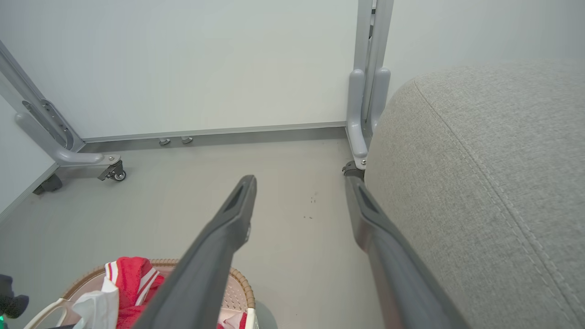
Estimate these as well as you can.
Measure the straight-line distance from the basket seen at x=241, y=283 to the seat seen at x=493, y=183.
11.8 inches

How far does the seat seen at x=493, y=183 lie from the point of view of this shot?
6.9 inches

The frame post seen at x=365, y=91 — depth?
24.7 inches

how far away is the spot at x=266, y=214 from the frame post seen at x=365, y=91
17.1 inches

